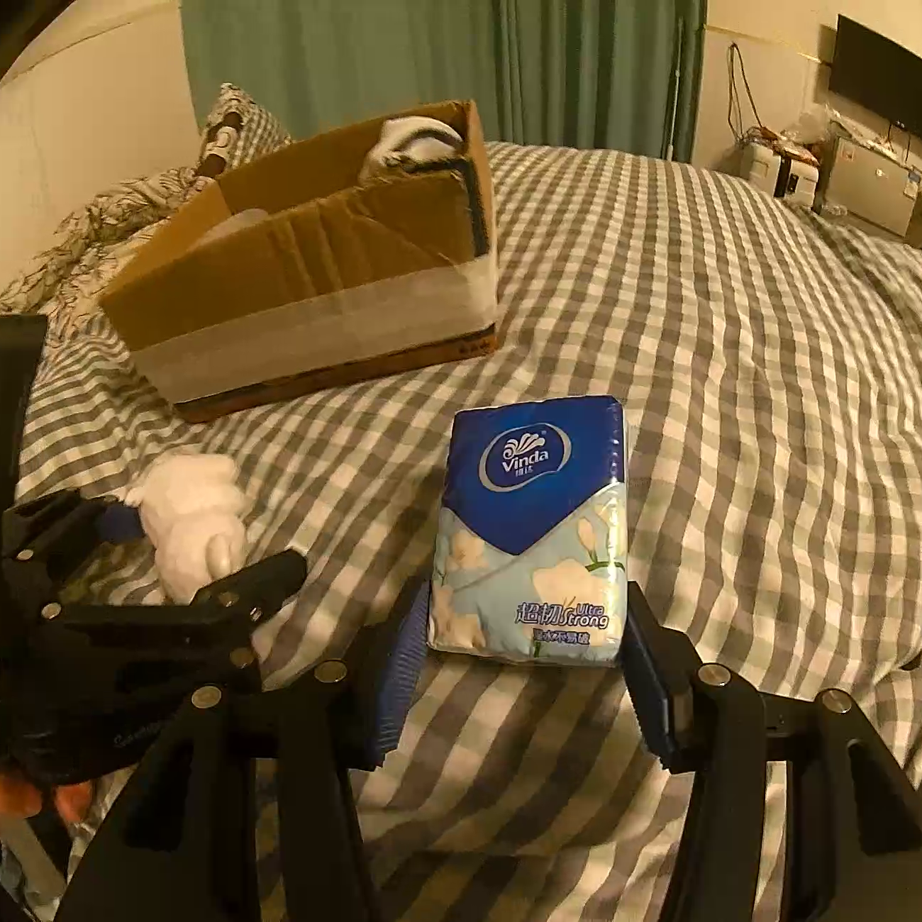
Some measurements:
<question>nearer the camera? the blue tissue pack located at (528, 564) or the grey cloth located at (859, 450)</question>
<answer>The blue tissue pack.</answer>
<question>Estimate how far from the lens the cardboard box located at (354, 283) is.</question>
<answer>172 millimetres.</answer>
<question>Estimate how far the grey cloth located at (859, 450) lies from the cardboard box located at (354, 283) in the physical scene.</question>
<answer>259 millimetres.</answer>
